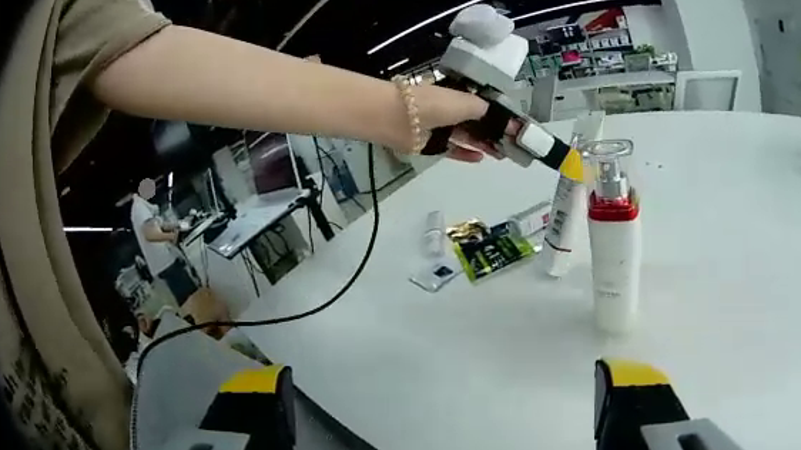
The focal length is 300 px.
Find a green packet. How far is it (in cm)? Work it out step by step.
Position in the image: (492, 255)
Edge pixels: (461, 264), (521, 238)
Apparent span = sqrt((521 - 461)^2 + (264 - 238)^2) = 65 px
Actual span ≈ 9.4 cm
Depth = focal length * actual span / apparent span = 300 * 9.4 / 65 = 43.4 cm
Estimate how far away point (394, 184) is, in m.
3.914
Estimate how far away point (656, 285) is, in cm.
25.3
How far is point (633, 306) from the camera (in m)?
0.213
